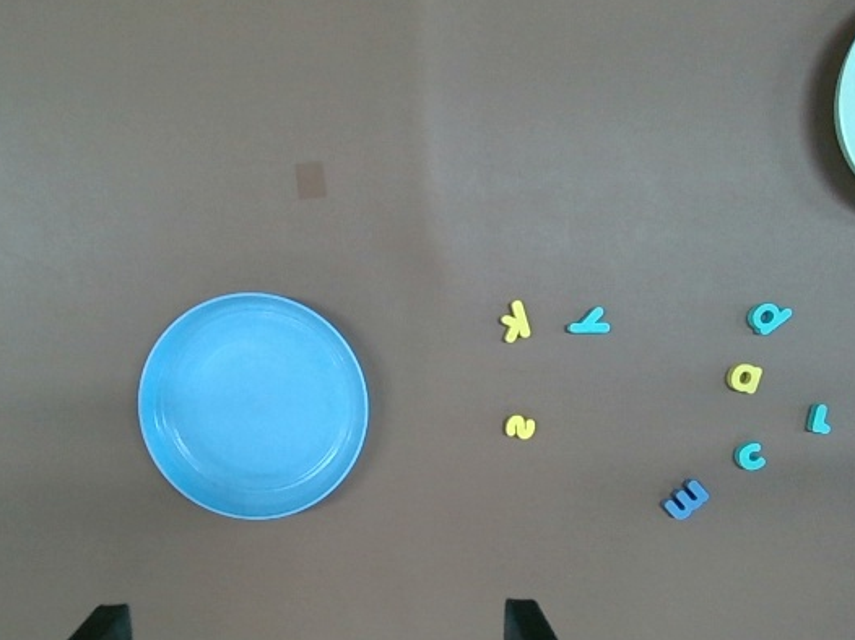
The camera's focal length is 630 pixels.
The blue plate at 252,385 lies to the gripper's left.
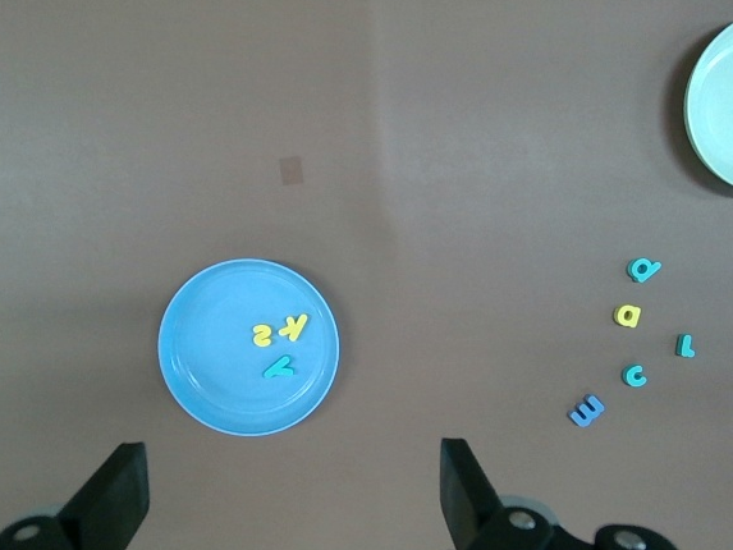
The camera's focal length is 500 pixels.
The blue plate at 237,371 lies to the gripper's left.
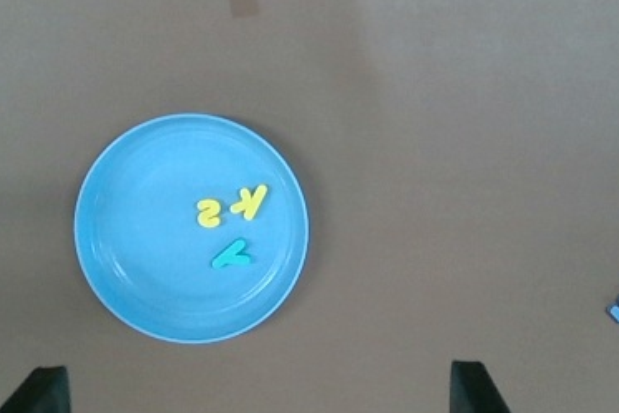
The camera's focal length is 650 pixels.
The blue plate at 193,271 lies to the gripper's left.
